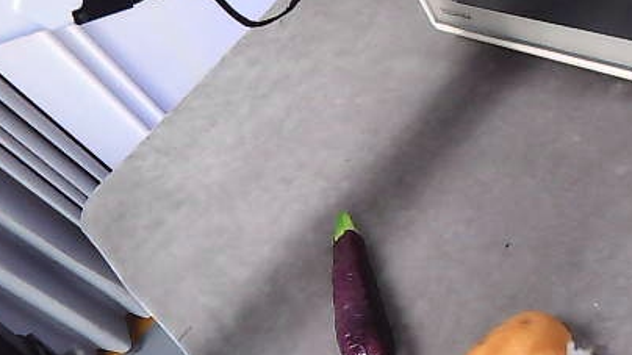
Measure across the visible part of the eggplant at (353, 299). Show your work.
True span ≈ 4.4 cm
Edges: (332, 306), (381, 291)
Span in pixels = sqrt((381 - 332)^2 + (306 - 291)^2) = 51 px
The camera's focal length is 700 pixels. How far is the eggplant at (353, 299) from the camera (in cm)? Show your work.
Distance = focal length * true span / span in pixels = 700 * 4.4 / 51 = 60.4 cm
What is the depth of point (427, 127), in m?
0.691
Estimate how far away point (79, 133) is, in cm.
153.8
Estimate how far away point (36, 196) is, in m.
1.569
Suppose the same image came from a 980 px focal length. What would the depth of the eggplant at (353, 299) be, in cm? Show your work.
Distance = focal length * true span / span in pixels = 980 * 4.4 / 51 = 84.5 cm
